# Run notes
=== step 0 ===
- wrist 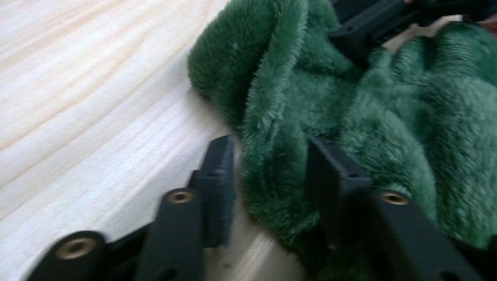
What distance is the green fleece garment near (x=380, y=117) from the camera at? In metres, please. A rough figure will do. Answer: 0.10 metres
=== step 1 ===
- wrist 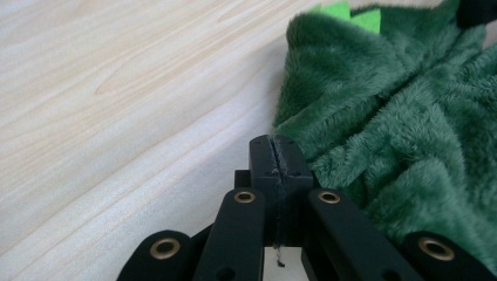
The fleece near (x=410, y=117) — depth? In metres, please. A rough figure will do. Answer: 0.12 metres
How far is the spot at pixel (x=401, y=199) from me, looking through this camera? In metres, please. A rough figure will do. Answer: 0.08 metres
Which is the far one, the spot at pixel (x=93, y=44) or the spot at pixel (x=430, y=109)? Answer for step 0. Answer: The spot at pixel (x=93, y=44)
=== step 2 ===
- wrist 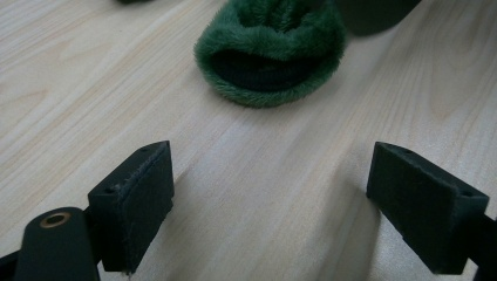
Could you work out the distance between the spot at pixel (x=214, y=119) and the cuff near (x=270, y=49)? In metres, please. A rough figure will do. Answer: 0.04 metres
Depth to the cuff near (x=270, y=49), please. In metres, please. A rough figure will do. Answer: 0.11 metres
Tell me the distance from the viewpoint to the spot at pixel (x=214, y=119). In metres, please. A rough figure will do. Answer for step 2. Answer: 0.12 metres
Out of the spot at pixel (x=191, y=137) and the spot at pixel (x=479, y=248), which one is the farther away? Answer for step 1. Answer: The spot at pixel (x=191, y=137)
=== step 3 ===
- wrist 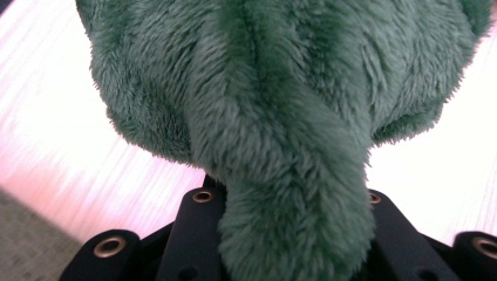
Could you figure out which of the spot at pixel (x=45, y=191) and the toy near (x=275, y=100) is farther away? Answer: The spot at pixel (x=45, y=191)
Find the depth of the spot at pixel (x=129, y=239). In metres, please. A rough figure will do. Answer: 0.07 metres
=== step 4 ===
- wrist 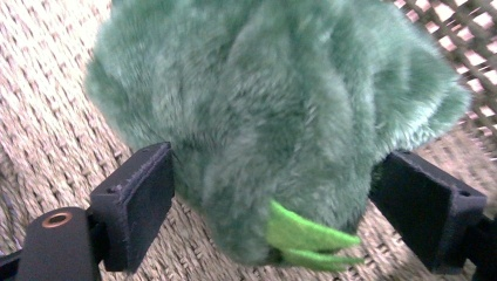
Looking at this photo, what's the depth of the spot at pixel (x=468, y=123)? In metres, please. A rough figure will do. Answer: 0.16 metres
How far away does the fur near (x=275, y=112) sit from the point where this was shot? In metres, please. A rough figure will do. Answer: 0.09 metres
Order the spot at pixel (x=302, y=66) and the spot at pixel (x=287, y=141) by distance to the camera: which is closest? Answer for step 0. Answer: The spot at pixel (x=287, y=141)
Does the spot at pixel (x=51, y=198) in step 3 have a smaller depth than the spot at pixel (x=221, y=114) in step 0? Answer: No
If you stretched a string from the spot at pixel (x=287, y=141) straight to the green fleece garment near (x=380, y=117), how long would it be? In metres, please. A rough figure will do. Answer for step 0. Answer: 0.04 metres
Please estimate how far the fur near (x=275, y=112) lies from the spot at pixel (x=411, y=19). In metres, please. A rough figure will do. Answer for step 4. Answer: 0.12 metres
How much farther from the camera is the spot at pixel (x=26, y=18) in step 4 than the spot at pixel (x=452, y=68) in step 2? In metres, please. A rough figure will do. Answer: 0.04 metres
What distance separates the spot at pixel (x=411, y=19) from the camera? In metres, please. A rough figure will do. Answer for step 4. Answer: 0.15 metres
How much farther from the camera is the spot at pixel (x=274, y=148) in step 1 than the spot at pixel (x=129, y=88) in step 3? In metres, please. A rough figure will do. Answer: 0.02 metres
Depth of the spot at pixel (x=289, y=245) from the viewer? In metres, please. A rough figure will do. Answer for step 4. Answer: 0.08 metres
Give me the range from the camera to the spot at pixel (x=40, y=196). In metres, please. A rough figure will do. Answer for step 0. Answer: 0.10 metres
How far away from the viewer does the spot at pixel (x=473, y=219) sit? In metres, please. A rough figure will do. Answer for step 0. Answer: 0.08 metres
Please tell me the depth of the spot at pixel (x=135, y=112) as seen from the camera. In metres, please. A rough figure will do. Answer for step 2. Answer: 0.12 metres
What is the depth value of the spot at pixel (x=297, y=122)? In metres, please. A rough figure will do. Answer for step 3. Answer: 0.06 metres
